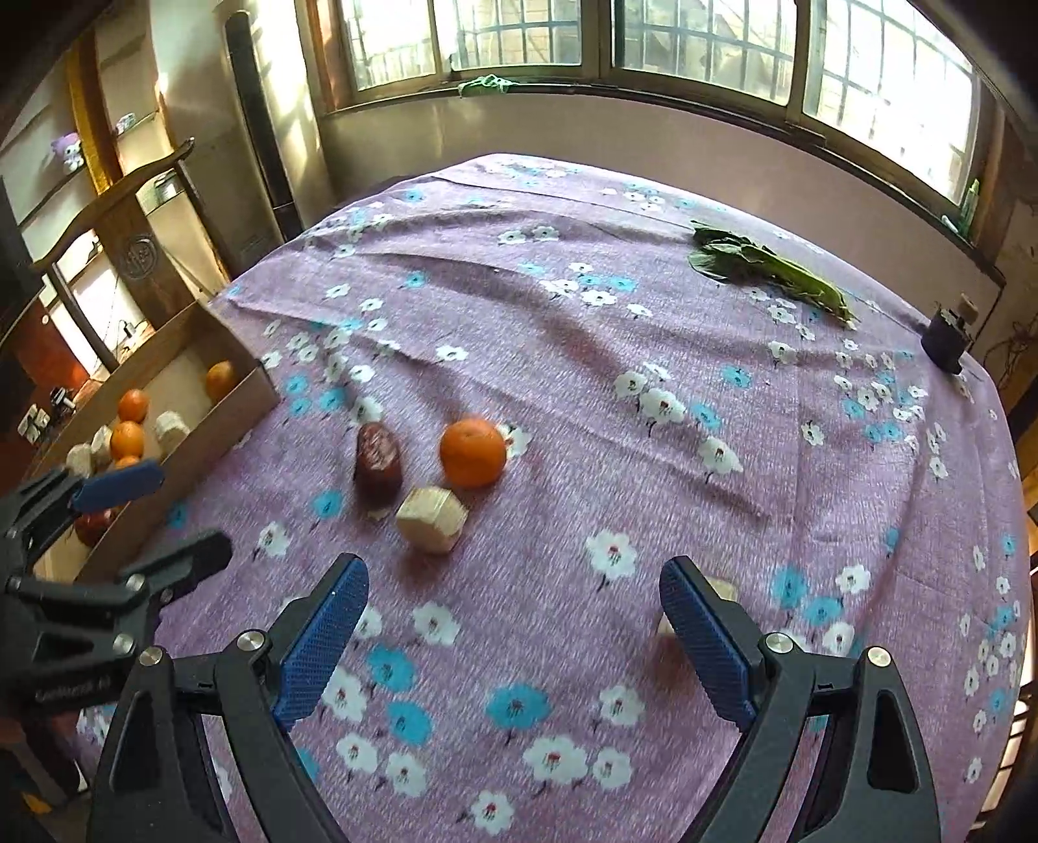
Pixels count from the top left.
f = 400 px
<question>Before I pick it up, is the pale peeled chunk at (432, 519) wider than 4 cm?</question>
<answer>no</answer>
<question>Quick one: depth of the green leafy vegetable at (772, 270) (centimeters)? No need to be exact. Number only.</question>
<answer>30</answer>
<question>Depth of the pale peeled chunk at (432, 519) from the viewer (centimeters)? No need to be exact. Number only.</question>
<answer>16</answer>
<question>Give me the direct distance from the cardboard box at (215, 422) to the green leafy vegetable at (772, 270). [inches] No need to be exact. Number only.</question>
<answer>19</answer>
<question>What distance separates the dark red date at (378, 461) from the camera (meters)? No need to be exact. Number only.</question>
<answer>0.19</answer>
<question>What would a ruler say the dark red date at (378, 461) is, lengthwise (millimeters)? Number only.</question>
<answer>47</answer>
